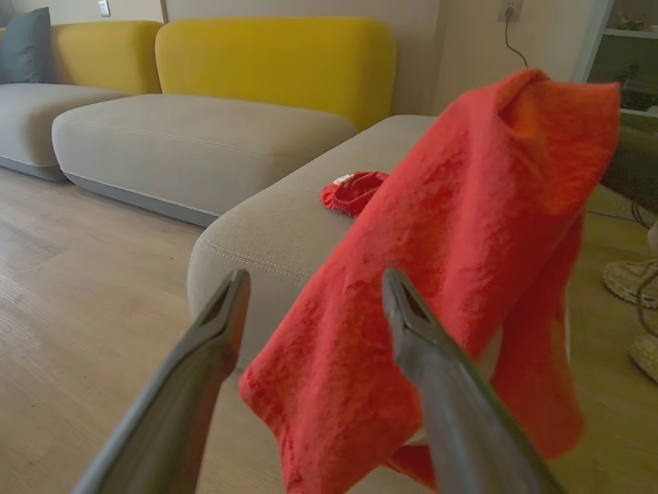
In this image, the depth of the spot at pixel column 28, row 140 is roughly 1.333 meters.
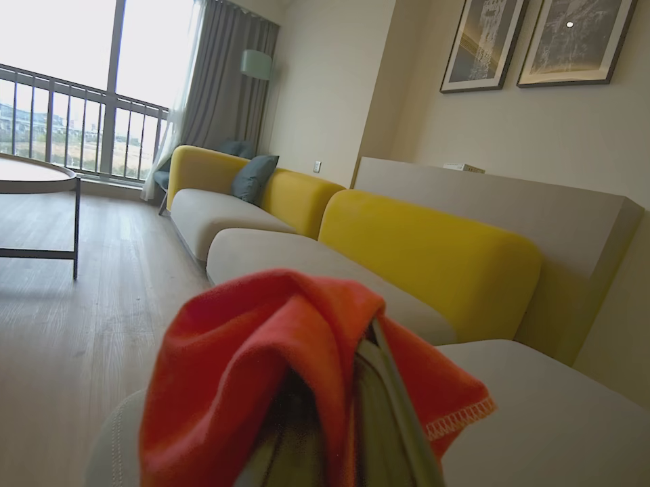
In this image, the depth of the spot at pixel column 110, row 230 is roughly 2.233 meters.
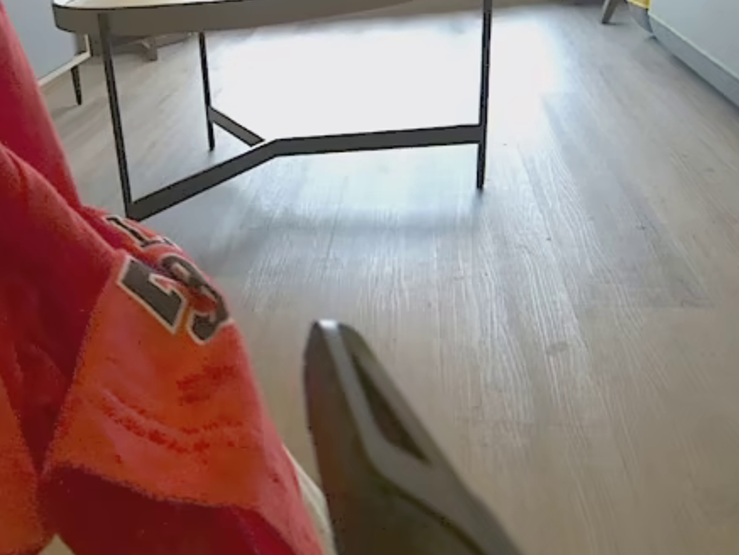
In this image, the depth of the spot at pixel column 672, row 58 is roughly 2.525 meters.
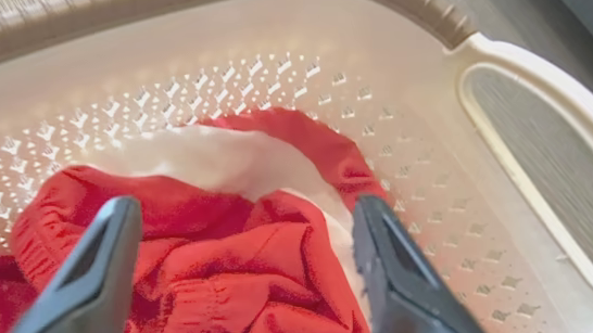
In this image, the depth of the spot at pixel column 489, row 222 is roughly 0.222 meters.
